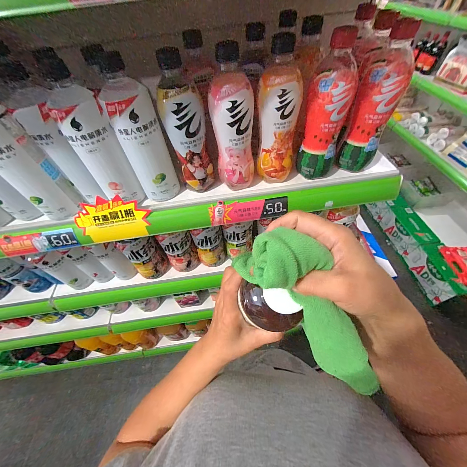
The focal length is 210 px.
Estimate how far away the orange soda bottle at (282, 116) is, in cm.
34.8
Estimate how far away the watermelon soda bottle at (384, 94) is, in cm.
34.4
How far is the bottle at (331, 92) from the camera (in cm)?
33.7
